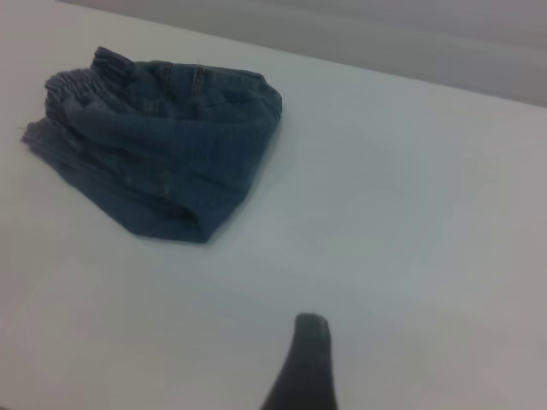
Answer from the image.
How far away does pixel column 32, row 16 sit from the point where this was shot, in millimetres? 798 mm.
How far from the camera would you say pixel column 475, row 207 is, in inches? 23.0 in.
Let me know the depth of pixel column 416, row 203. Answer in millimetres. 584 mm.
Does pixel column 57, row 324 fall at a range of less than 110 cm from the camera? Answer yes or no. Yes.
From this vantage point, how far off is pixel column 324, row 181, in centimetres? 60.1 cm.
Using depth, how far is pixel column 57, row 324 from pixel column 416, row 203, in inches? 15.3 in.
